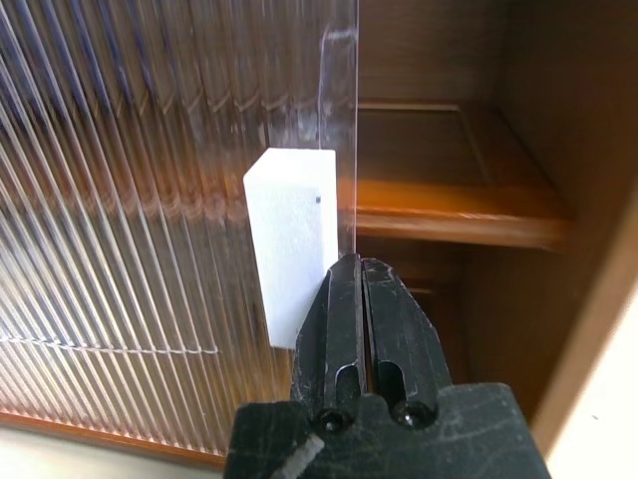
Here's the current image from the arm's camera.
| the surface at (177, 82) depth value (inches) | 4.6 |
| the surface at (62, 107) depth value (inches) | 5.2 |
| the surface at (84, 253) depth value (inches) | 6.6 |
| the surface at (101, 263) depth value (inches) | 6.6 |
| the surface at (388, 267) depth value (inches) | 4.0 |
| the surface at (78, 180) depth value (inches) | 5.8 |
